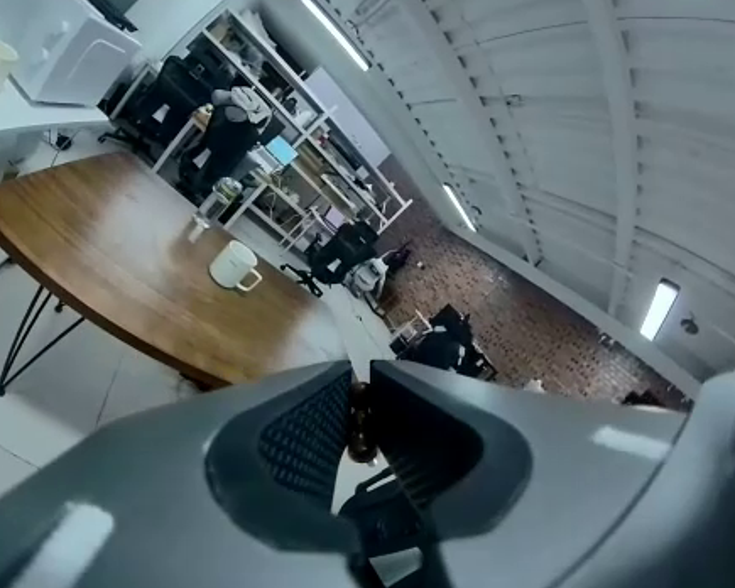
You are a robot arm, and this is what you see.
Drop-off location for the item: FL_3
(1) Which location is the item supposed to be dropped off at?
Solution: The item should be dropped off at FL_3.
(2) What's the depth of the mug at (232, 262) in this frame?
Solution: The mug at (232, 262) has a depth from the camera of 1.9 feet.
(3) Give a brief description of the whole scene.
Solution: This is a tilted view of a workspace with a curved-edge wooden table, dark office chairs and white shelving full of assorted items. A white ceiling with lit strip lights stretches overhead. Part of a gripper fills the bottom of the view.
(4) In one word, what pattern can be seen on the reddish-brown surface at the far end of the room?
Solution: Brick
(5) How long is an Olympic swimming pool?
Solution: 50 metres
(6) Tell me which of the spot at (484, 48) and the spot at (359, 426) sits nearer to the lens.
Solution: Comparing the spot at (484, 48) with the spot at (359, 426), the nearer to the camera is the spot at (359, 426).
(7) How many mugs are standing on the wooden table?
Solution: There is one mug on the wooden table.
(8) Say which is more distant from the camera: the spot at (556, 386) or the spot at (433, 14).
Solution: Looking at the spot at (556, 386) and the spot at (433, 14), the one further back is the spot at (556, 386).
